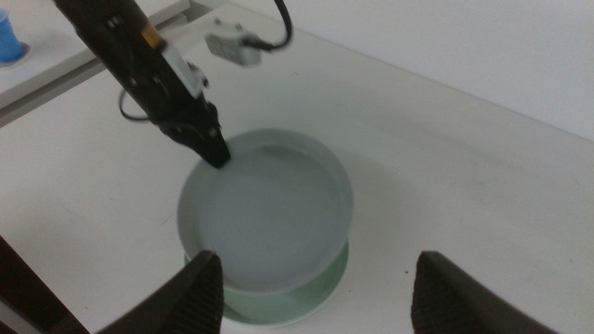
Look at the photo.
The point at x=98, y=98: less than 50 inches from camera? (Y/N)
Y
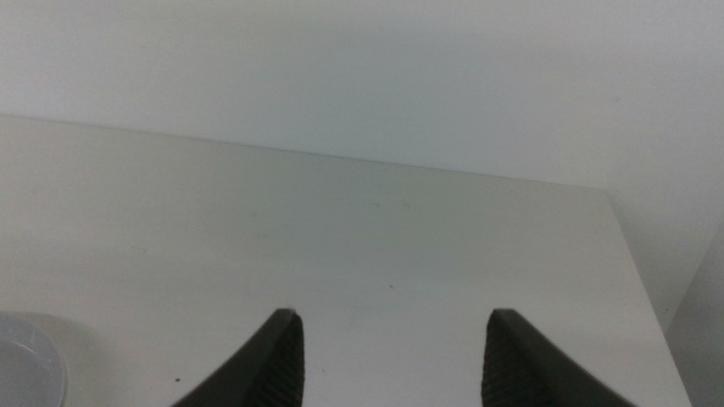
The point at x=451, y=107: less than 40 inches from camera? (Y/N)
Y
